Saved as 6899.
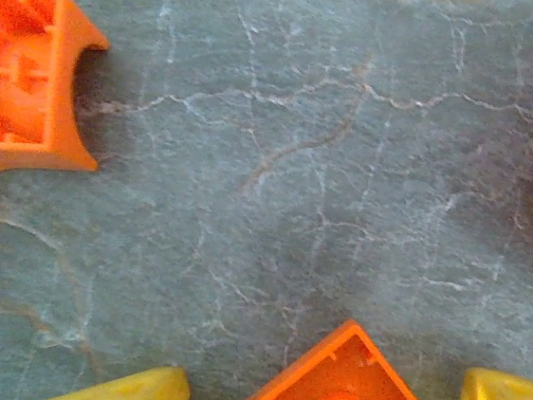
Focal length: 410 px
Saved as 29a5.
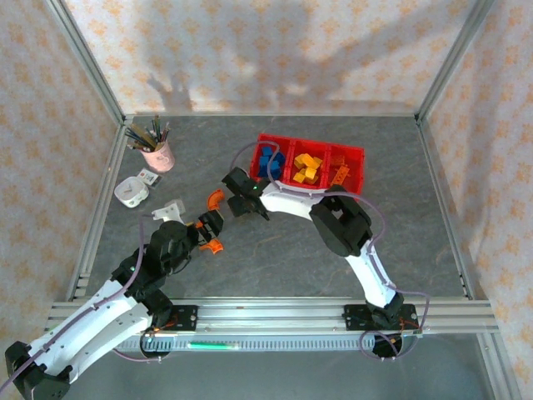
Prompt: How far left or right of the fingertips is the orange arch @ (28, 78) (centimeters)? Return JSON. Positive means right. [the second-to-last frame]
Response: {"right_cm": -6}

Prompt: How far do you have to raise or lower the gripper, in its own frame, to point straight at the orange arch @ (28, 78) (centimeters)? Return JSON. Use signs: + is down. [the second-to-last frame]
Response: {"down_cm": -6}

